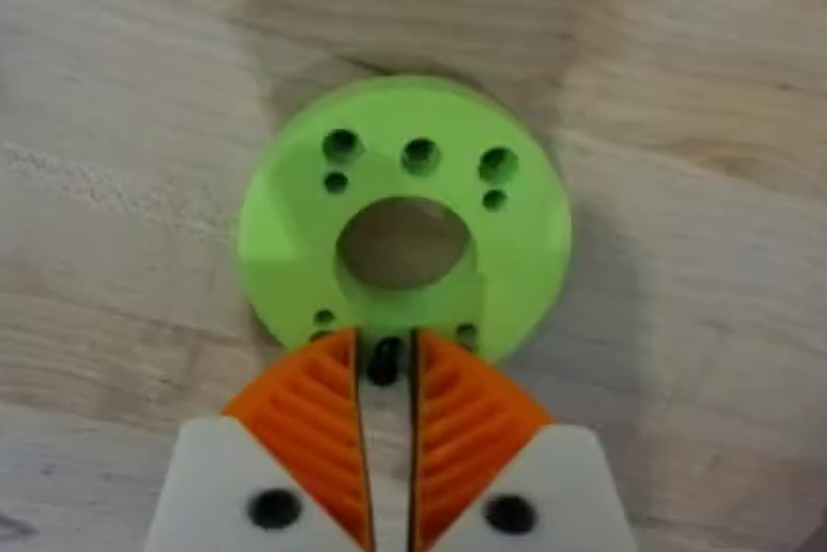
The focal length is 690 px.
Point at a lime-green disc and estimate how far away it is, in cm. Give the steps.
Location: (404, 135)
Opposite edges: (245, 204), (572, 225)
Span in the image = sqrt((572 - 245)**2 + (225 - 204)**2) = 328 px
Physical span ~ 8.4 cm
Distance = focal length * physical span / span in the image = 690 * 8.4 / 328 = 17.7 cm
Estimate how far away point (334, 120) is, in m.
0.164
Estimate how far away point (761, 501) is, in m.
0.268
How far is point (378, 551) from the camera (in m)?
0.270
